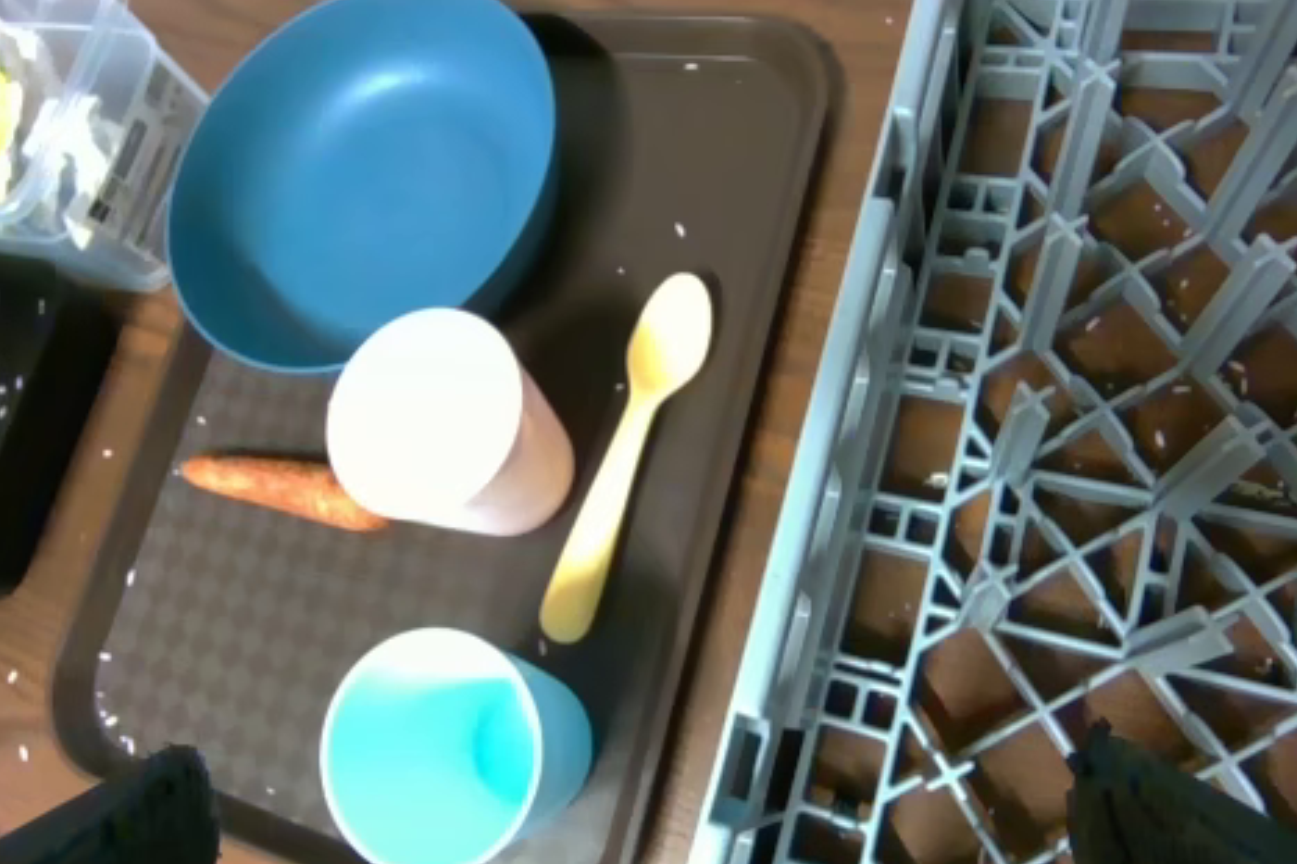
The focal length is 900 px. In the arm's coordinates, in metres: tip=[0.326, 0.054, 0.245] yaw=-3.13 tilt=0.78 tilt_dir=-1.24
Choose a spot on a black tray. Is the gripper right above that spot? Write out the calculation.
Black tray: pixel (240, 595)
Spot straight below the gripper: (831, 785)
Error right in the picture: about -0.266 m
Error up in the picture: about 0.081 m
Picture right, in the arm's axes = (cos(yaw), sin(yaw)) = (cos(-3.13), sin(-3.13)) = (-1.000, -0.012)
Picture up, in the arm's axes = (-sin(yaw), cos(yaw)) = (0.012, -1.000)
Move = error right * picture right + error up * picture up = -0.266 * (-1.000, -0.012) + 0.081 * (0.012, -1.000) = (0.267, -0.078) m
Target = tip + move = (0.326, 0.054) + (0.267, -0.078) = (0.593, -0.024) m
Length of the move = sqrt(0.267^2 + (-0.078)^2) = 0.278 m
Lined up (within 0.02 m)? 0.278 >= 0.02, so no
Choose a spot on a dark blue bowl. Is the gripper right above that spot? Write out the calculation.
Dark blue bowl: pixel (365, 179)
Spot straight below the gripper: (831, 785)
Error right in the picture: about -0.216 m
Error up in the picture: about 0.294 m
Picture right, in the arm's axes = (cos(yaw), sin(yaw)) = (cos(-3.13), sin(-3.13)) = (-1.000, -0.012)
Picture up, in the arm's axes = (-sin(yaw), cos(yaw)) = (0.012, -1.000)
Move = error right * picture right + error up * picture up = -0.216 * (-1.000, -0.012) + 0.294 * (0.012, -1.000) = (0.220, -0.291) m
Target = tip + move = (0.326, 0.054) + (0.220, -0.291) = (0.546, -0.237) m
Length of the move = sqrt(0.220^2 + (-0.291)^2) = 0.365 m
Lined up (within 0.02 m)? 0.365 >= 0.02, so no
